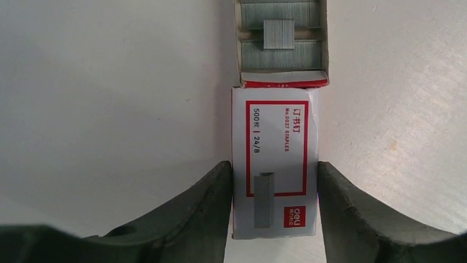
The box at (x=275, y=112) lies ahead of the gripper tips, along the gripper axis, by 1.1 centimetres.
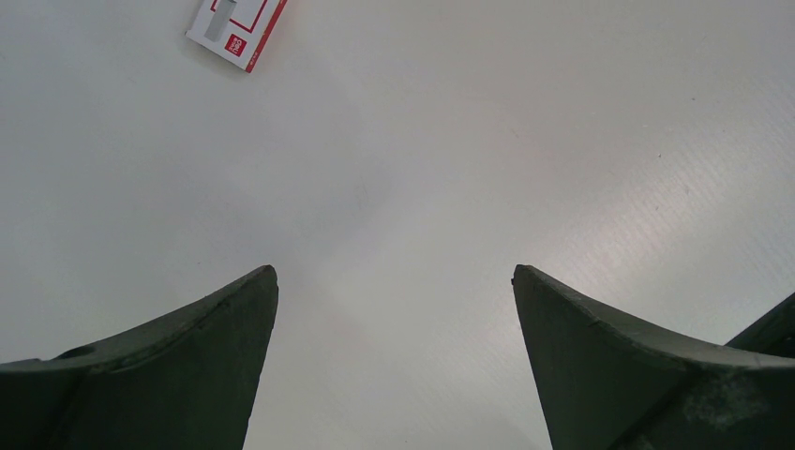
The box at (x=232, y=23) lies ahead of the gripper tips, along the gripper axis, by 15.9 centimetres.
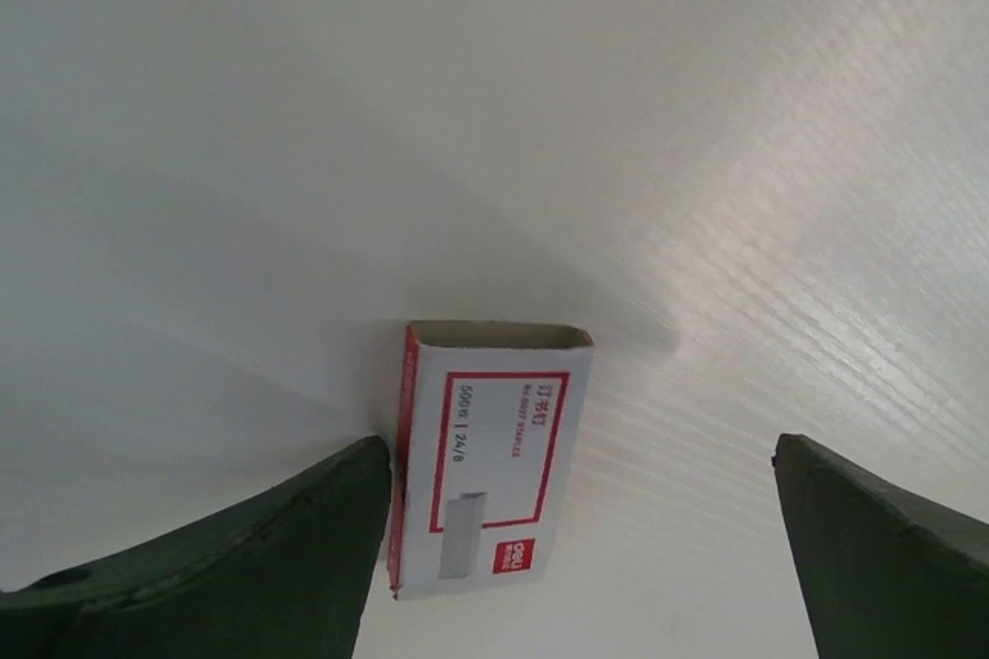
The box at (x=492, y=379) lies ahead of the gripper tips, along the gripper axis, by 0.5 centimetres.
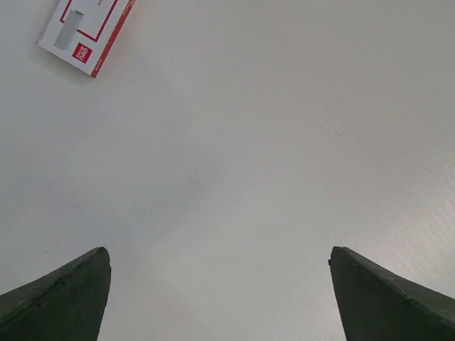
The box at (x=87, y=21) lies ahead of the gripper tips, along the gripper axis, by 16.5 centimetres.
